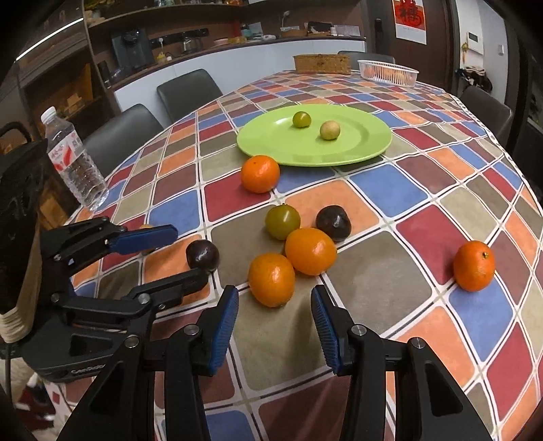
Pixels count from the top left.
The green tomato seen at (282,221) appears at a camera distance of 0.158 m.
A straight line from the green tomato seen at (282,221) to the spot at pixel (186,154) would be 0.265 m long.
The distance from the camera to the white basket seen at (387,73) comes out to 0.539 m.
In terms of distance to the camera, between the green plate seen at (272,142) and the wicker box seen at (321,64) the larger belongs to the wicker box.
The picture puts the spot at pixel (186,154) at a depth of 0.325 m.
Comparing the spot at pixel (238,268) with the spot at pixel (275,300), the nearer to the camera is the spot at pixel (275,300).
